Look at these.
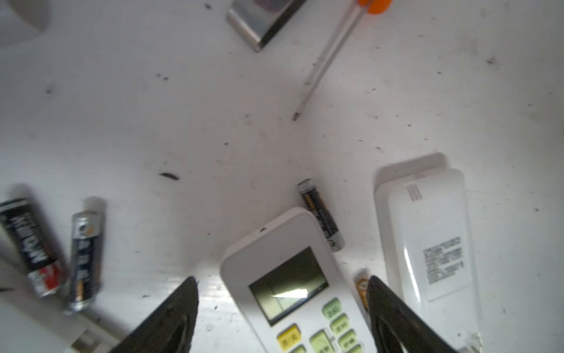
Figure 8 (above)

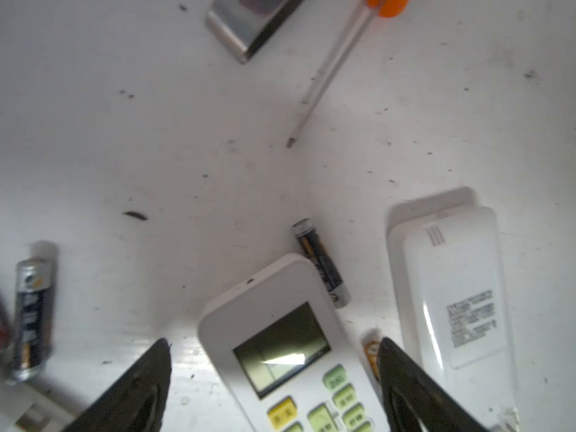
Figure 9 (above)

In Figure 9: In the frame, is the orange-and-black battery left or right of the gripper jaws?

left

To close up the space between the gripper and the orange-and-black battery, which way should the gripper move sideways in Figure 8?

left

